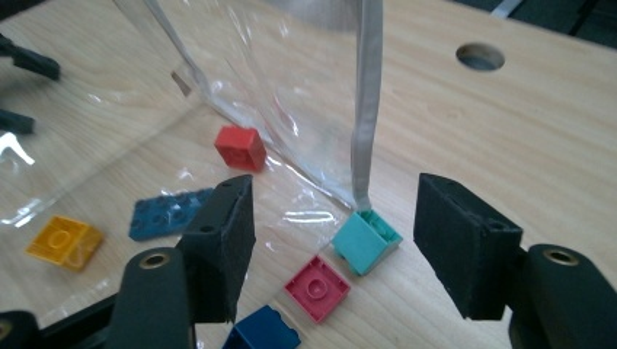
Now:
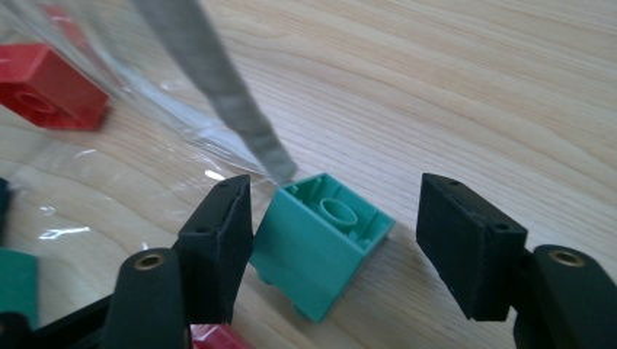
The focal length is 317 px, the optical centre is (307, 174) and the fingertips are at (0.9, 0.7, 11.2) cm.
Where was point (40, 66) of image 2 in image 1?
[252, 140]
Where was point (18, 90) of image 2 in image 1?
[233, 150]
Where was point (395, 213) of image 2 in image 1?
[406, 236]
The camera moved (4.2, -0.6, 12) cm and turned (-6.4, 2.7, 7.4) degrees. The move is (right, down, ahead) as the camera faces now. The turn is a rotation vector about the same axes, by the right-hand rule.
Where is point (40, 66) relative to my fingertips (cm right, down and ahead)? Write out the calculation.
Match in image 1: (252, 140)
Lens distortion: small
Corrected for the turn = (252, 140) rotated by (6.4, -2.7, -7.4) degrees = (229, 112)
Disparity in x = 229 - 40 = 189 px
Pixels from centre = 229 - 307 = -78 px
Depth = (focal length * move right - pixels from centre * move ahead) / disparity = (317 * 4.2 - (-78) * 12) / 189 = (1331.4 - (-936)) / 189 = 2267.4 / 189 = 12.0 cm
Right of the camera = (x - centre x) * depth / focal length = (40 - 307) * 12.0 / 317 = -10.1 cm
Down from the camera = (y - centre y) * depth / focal length = (66 - 174) * 12.0 / 317 = -4.1 cm
From the fingertips = (right, down, depth) - fingertips = (-10.1, -4.1, 12.0) - (0.9, 0.7, 11.2) = (-11.0, -4.8, 0.8) cm
Is that point where the fingertips would close? no
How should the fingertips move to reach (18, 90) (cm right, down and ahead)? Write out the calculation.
Match in image 1: (233, 150)
Lens distortion: small
Corrected for the turn = (233, 150) rotated by (6.4, -2.7, -7.4) degrees = (211, 125)
Disparity in x = 211 - 18 = 193 px
Pixels from centre = 211 - 307 = -96 px
Depth = (focal length * move right - pixels from centre * move ahead) / disparity = (317 * 4.2 - (-96) * 12) / 193 = (1331.4 - (-1152)) / 193 = 2483.4 / 193 = 12.9 cm
Right of the camera = (x - centre x) * depth / focal length = (18 - 307) * 12.9 / 317 = -11.8 cm
Down from the camera = (y - centre y) * depth / focal length = (90 - 174) * 12.9 / 317 = -3.4 cm
From the fingertips = (right, down, depth) - fingertips = (-11.8, -3.4, 12.9) - (0.9, 0.7, 11.2) = (-12.7, -4.1, 1.7) cm
Is that point where the fingertips would close? no
